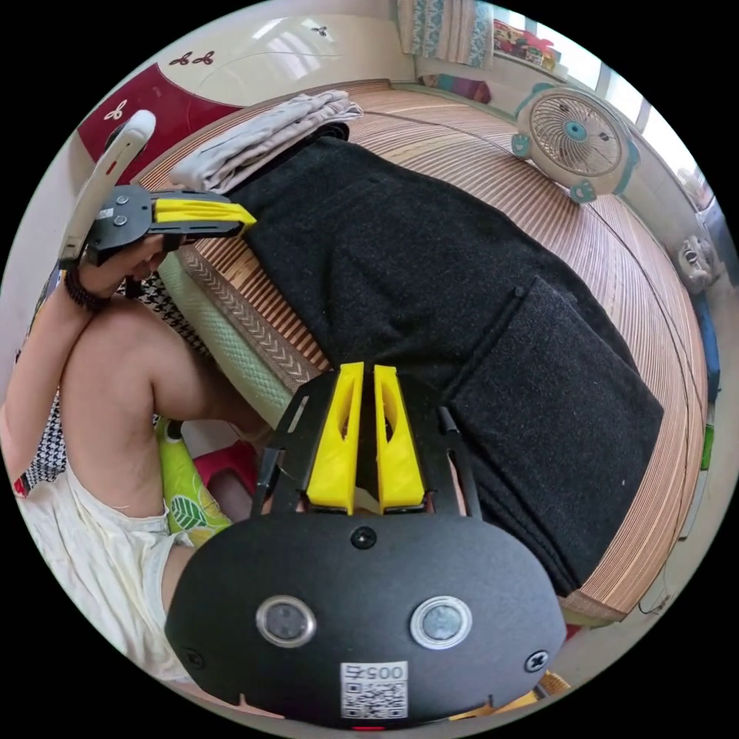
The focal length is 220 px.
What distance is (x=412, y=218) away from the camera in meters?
0.219

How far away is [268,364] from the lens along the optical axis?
0.216 m

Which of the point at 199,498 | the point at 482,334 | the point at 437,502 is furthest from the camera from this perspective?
the point at 199,498

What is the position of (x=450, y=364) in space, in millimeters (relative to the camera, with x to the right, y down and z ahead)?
(69, -9, 182)

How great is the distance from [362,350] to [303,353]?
64 millimetres

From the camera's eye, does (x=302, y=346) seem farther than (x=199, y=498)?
No

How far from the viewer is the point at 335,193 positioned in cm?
23.1

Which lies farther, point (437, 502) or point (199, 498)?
point (199, 498)

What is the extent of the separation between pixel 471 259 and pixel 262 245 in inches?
9.87

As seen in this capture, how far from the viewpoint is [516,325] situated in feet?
0.562

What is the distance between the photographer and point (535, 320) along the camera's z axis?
0.170m

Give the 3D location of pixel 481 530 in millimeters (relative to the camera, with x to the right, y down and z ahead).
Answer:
(30, 42, 45)

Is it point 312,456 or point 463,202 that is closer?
point 312,456

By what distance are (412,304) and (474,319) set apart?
62mm

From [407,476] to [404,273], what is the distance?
0.194 m

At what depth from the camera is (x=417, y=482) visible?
0.210 feet

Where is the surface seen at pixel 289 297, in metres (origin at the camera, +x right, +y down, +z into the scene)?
(-0.086, -0.080, 0.208)

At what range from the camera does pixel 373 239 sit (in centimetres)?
21.4

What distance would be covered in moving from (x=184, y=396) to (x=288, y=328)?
268 mm

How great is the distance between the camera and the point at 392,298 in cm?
19.9

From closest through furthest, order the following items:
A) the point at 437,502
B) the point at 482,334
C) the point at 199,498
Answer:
the point at 437,502, the point at 482,334, the point at 199,498

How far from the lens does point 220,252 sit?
0.770 feet

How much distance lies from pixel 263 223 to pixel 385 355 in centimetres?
24.6
